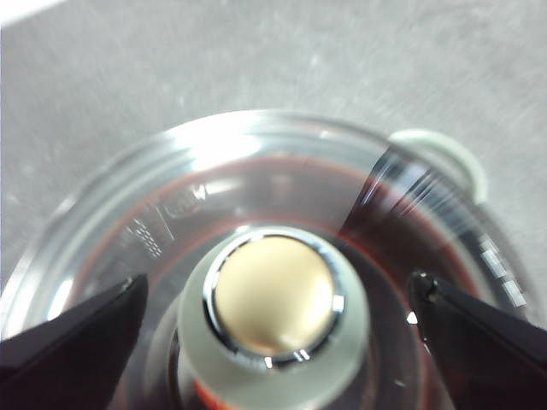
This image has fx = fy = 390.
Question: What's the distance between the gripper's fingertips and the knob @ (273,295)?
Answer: 0.6 centimeters.

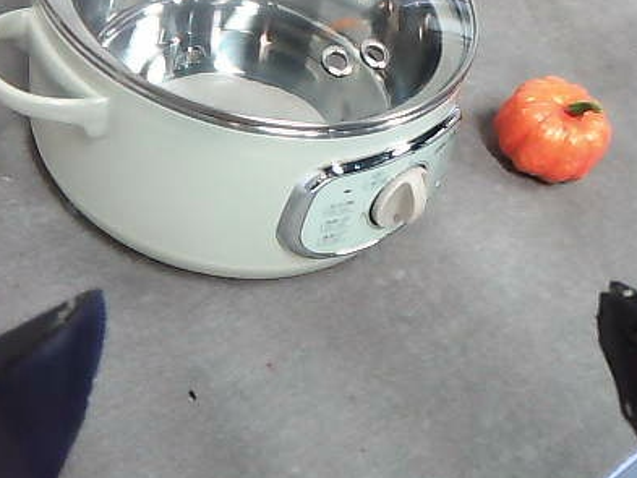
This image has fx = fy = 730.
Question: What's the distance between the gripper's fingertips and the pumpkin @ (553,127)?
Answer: 41.5 centimeters.

